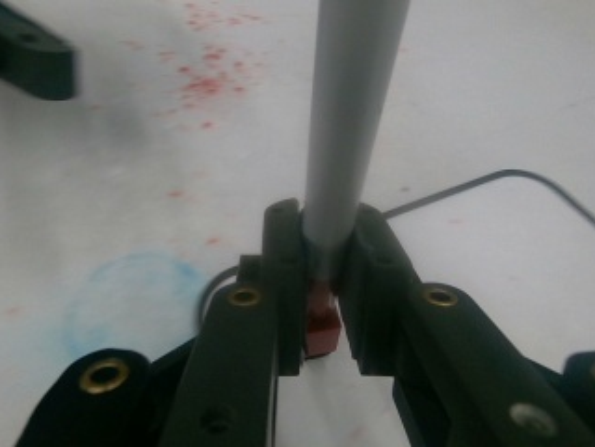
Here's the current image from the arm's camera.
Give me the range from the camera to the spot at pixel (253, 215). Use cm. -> The distance between the lens and the spot at pixel (253, 215) is 16.1 cm.
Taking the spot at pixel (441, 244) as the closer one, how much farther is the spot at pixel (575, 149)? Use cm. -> The extra depth of the spot at pixel (575, 149) over the spot at pixel (441, 244) is 4.5 cm.
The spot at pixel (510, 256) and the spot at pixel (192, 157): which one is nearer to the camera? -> For the spot at pixel (510, 256) versus the spot at pixel (192, 157), closer to the camera is the spot at pixel (510, 256).
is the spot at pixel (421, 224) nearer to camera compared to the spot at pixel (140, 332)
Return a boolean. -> false
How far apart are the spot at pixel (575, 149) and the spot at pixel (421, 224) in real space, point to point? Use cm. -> A straight line from the spot at pixel (575, 149) to the spot at pixel (421, 224) would be 10.2 cm long.
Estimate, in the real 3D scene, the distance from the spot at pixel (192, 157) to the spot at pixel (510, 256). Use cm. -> The estimated distance from the spot at pixel (510, 256) to the spot at pixel (192, 157) is 13.6 cm.
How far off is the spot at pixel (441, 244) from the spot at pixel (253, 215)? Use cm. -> The straight-line distance between the spot at pixel (253, 215) and the spot at pixel (441, 244) is 7.3 cm.
